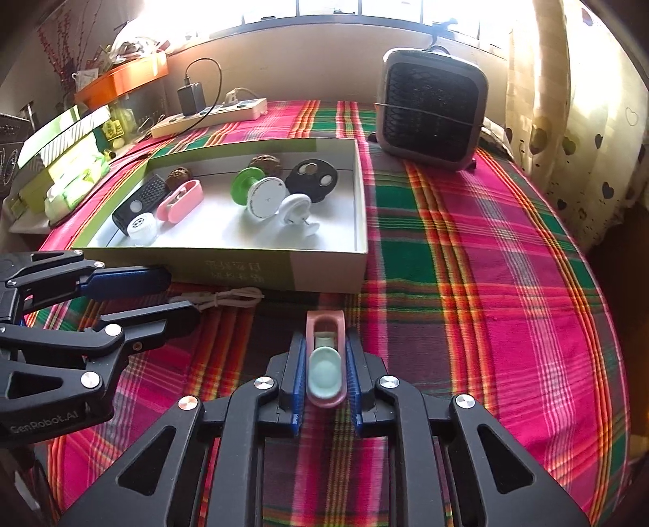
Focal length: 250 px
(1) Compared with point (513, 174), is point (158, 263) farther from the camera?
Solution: Nope.
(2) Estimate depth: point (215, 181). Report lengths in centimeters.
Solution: ~22.8 cm.
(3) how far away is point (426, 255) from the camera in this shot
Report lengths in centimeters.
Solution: ~16.4 cm.
